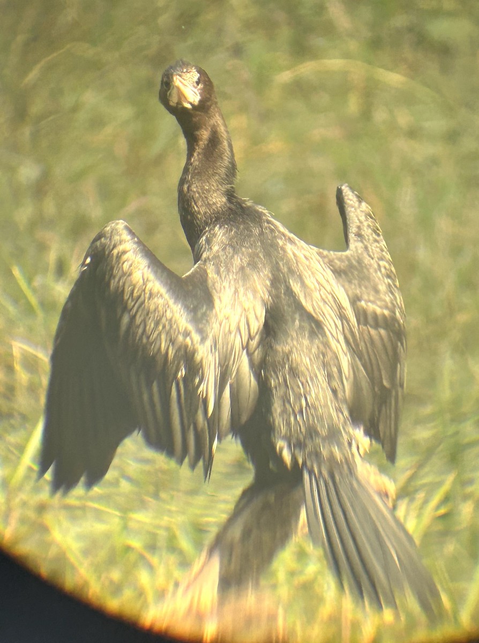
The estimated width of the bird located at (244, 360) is 338 mm.
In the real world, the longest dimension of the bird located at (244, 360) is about 500 mm.
